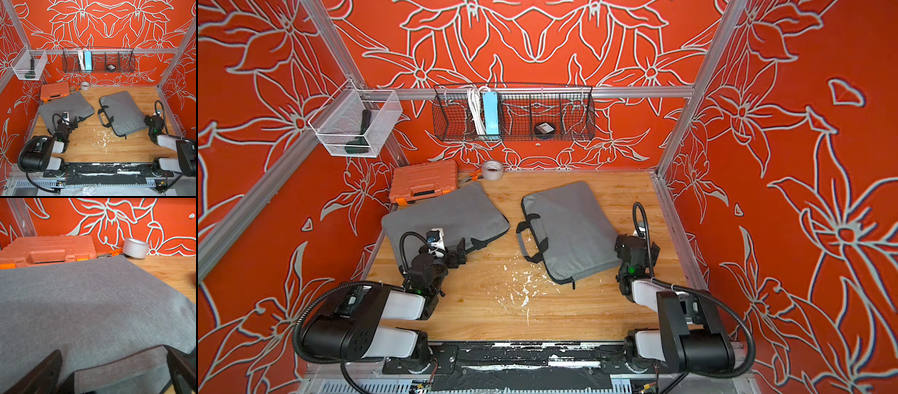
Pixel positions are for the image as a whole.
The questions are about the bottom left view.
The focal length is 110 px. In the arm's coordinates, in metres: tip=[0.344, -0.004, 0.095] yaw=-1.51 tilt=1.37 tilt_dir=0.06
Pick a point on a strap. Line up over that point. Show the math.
Strap: pixel (123, 367)
Spot straight below the gripper: (112, 366)
Gap right in the picture ≈ 0.012 m
Gap up in the picture ≈ -0.001 m
Picture right, in the arm's axes = (cos(yaw), sin(yaw)) = (cos(-1.51), sin(-1.51)) = (0.061, -0.998)
Picture up, in the arm's axes = (-sin(yaw), cos(yaw)) = (0.998, 0.061)
Move = gap right × picture right + gap up × picture up = 0.012 × (0.061, -0.998) + (-0.001) × (0.998, 0.061) = (0.000, -0.012) m
Goal = tip + move = (0.344, -0.004) + (0.000, -0.012) = (0.344, -0.016) m
Distance to move = √(0.000² + (-0.012)²) = 0.012 m
Lined up before the move (within 0.02 m)? 0.012 < 0.02, so yes
